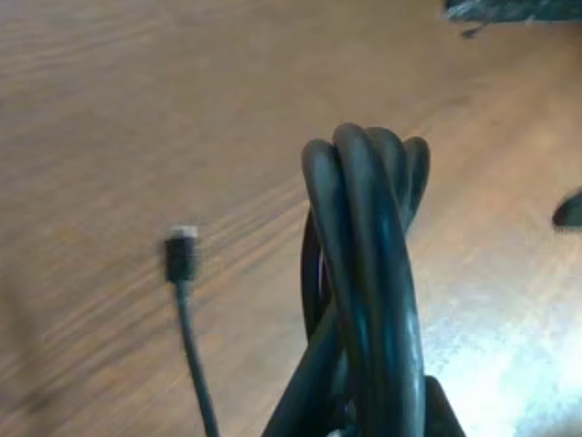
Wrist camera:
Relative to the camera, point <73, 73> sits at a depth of 0.399 m.
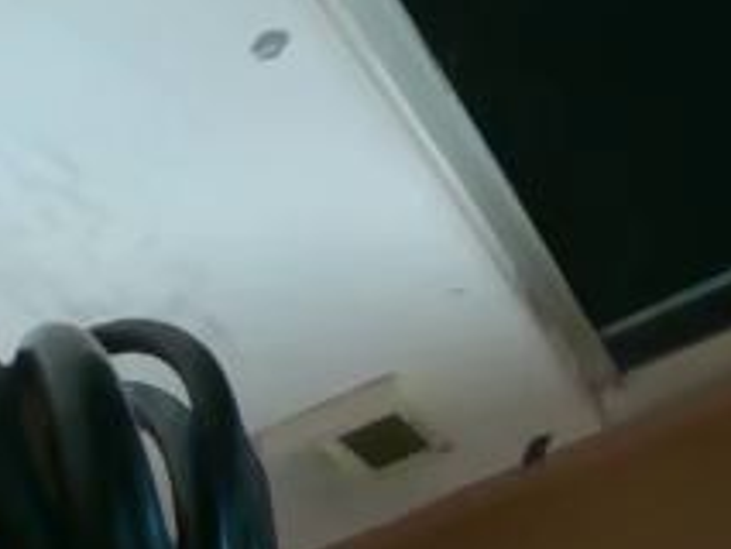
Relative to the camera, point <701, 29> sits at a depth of 0.687 m.
